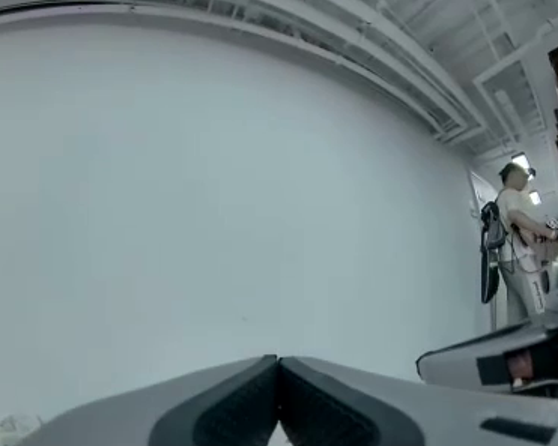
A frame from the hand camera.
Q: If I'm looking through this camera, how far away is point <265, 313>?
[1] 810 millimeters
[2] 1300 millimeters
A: [1]
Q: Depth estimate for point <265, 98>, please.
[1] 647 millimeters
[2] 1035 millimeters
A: [2]
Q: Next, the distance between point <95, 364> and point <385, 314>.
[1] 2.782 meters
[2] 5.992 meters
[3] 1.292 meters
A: [3]
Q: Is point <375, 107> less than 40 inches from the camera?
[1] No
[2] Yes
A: [1]
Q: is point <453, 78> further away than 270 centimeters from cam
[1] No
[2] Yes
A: [1]
